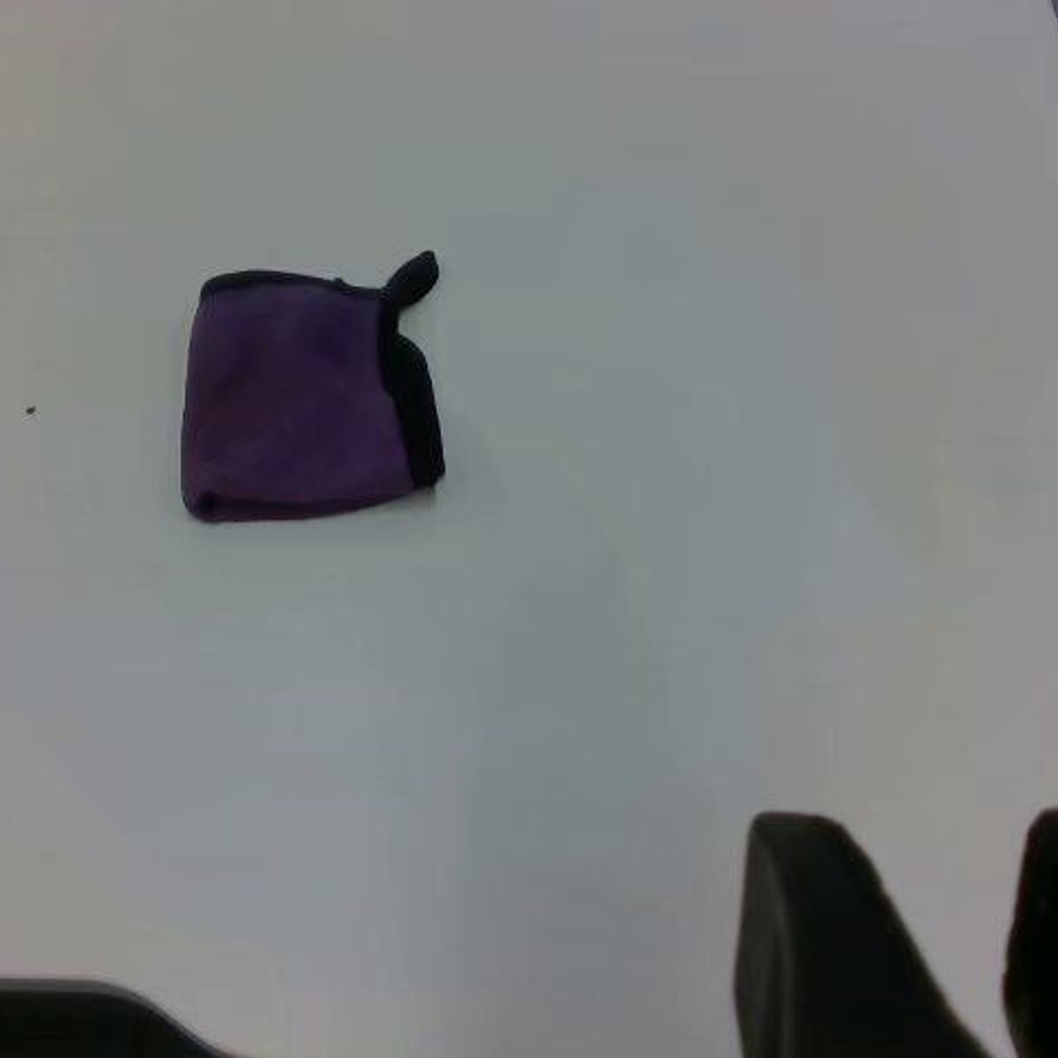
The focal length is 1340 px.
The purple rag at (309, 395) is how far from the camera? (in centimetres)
Maybe 57.8 centimetres.

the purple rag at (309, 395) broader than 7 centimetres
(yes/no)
yes

